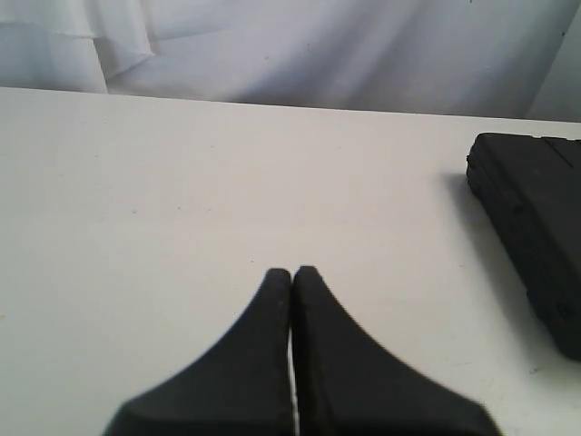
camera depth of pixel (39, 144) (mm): 551
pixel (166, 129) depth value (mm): 605
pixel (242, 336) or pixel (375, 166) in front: pixel (242, 336)
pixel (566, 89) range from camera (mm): 813
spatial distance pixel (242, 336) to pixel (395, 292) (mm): 309
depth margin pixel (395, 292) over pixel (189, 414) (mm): 317
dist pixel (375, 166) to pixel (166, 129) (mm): 283
